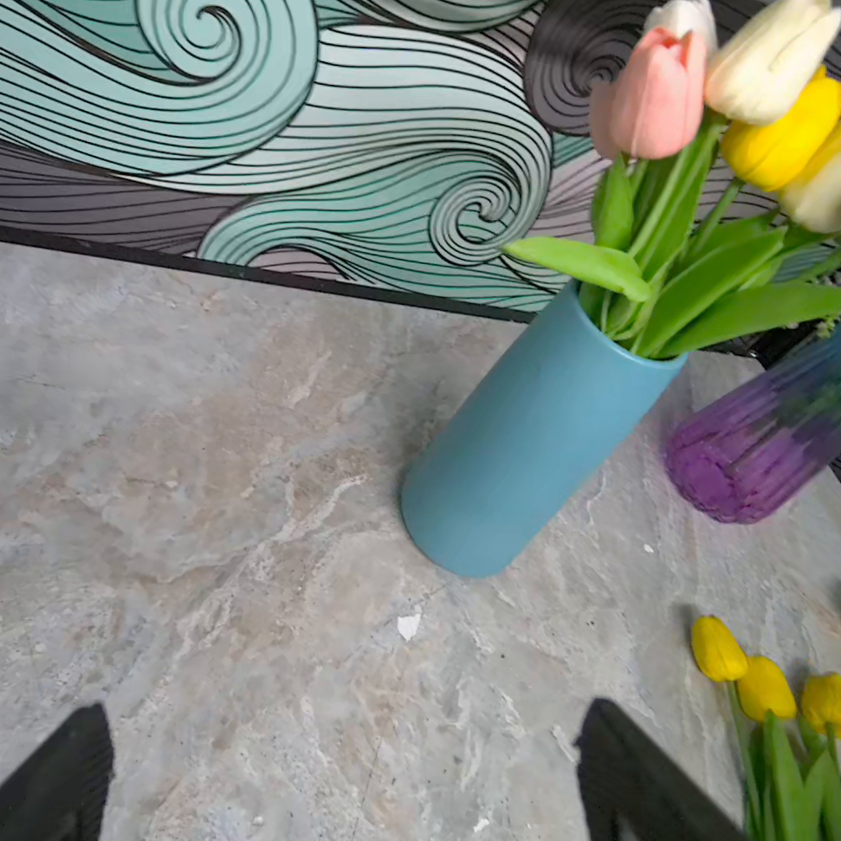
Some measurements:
(1) Distance from the end of the fingers to the blue vase near (566,395), please.
Solution: 25.1 cm.
